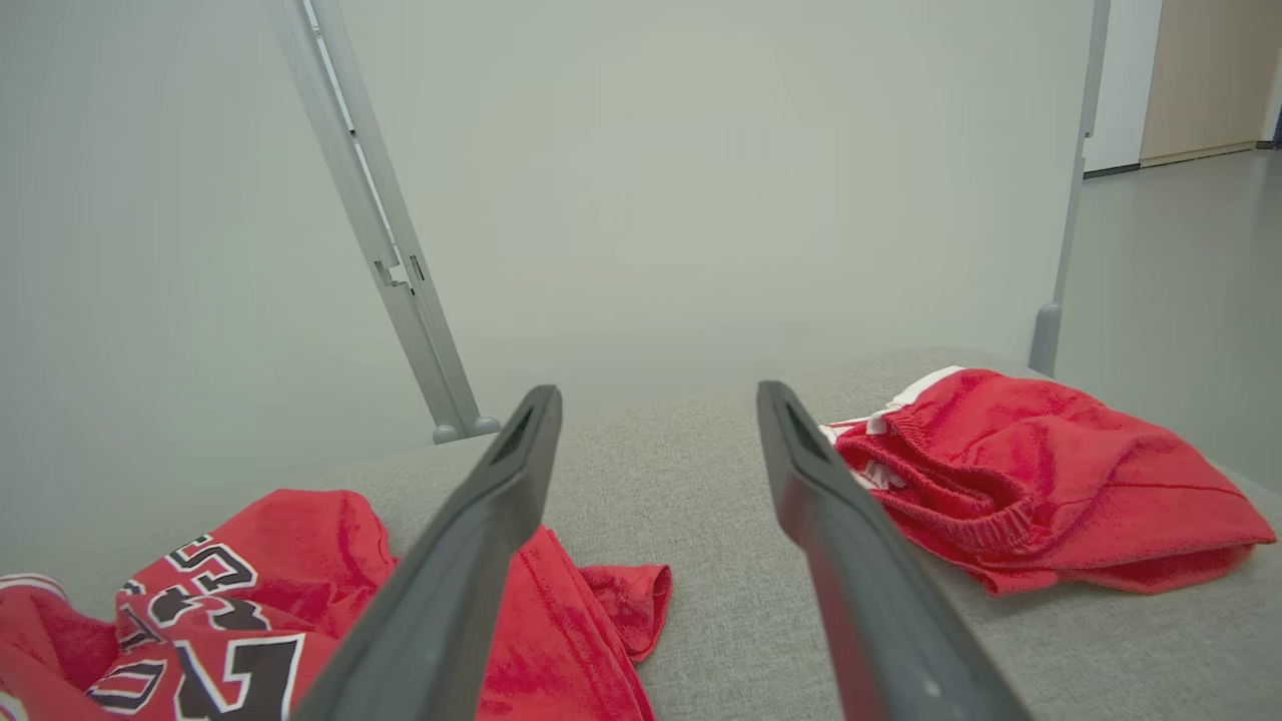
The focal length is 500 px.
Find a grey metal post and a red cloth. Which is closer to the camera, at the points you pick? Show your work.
Grey metal post: pixel (308, 26), depth ~ 56.0 cm
Red cloth: pixel (1048, 492), depth ~ 22.4 cm
Comparison: 22.4 < 56.0
Closer to the camera: red cloth
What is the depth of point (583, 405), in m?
0.776
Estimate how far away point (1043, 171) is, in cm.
70.3
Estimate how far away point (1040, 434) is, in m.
0.274
